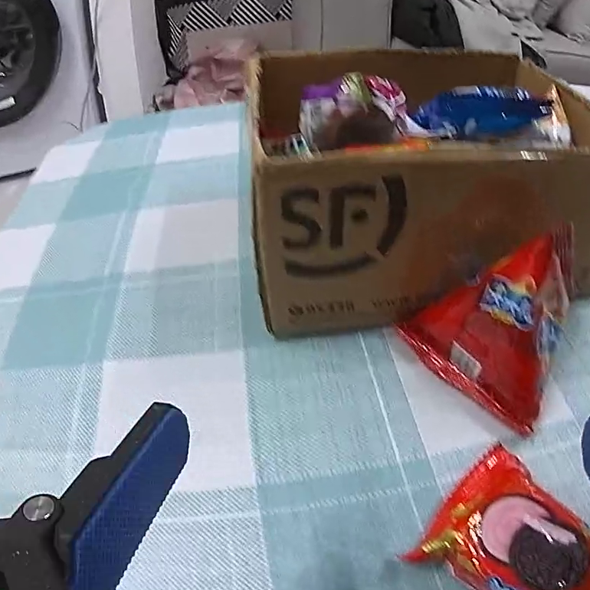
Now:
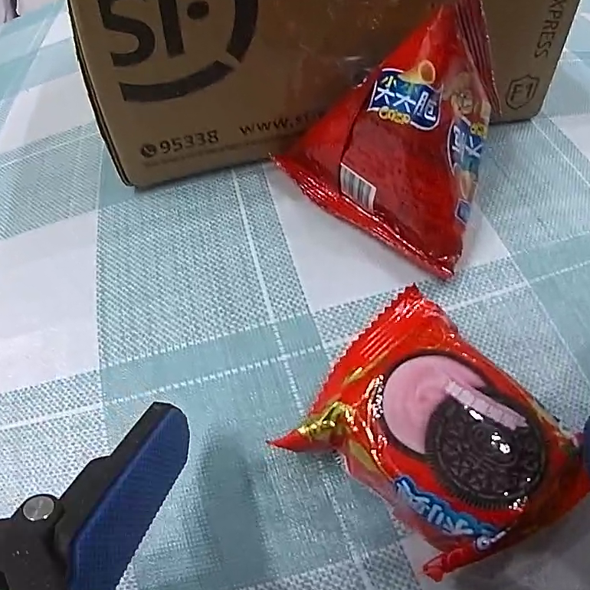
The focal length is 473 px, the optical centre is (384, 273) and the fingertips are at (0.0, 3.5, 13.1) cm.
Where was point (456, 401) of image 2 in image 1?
[530, 527]
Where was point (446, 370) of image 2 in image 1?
[523, 506]
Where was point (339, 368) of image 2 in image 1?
[449, 502]
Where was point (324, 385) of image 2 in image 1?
[438, 513]
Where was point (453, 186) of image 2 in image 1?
[538, 366]
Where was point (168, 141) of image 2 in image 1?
[313, 306]
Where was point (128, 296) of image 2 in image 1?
[278, 429]
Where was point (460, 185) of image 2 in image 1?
[542, 365]
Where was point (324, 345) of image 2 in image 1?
[438, 481]
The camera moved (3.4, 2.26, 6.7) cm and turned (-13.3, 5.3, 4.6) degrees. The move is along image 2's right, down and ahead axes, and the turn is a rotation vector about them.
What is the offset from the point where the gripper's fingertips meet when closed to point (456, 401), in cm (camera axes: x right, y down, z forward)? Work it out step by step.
In image 1: (530, 527)
Lens distortion: too large to triangulate
Estimated depth ≈ 13.0 cm
Right of the camera = (x − centre x) × depth ÷ focal length = (456 − 384) × 13.0 ÷ 473 = 2.0 cm
Down from the camera = (y − centre y) × depth ÷ focal length = (401 − 273) × 13.0 ÷ 473 = 3.5 cm
Offset = (right, down, depth) − fingertips = (2.0, 3.5, 13.0) − (0.0, 3.5, 13.1) = (2.0, 0.0, -0.1) cm
Is that point where the fingertips would close? maybe
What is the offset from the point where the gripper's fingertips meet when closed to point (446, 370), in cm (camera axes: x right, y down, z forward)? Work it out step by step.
In image 1: (523, 506)
Lens distortion: too large to triangulate
Estimated depth ≈ 13.6 cm
Right of the camera = (x − centre x) × depth ÷ focal length = (446 − 384) × 13.6 ÷ 473 = 1.8 cm
Down from the camera = (y − centre y) × depth ÷ focal length = (370 − 273) × 13.6 ÷ 473 = 2.8 cm
Offset = (right, down, depth) − fingertips = (1.8, 2.8, 13.6) − (0.0, 3.5, 13.1) = (1.8, -0.7, 0.5) cm
Is that point where the fingertips would close? maybe
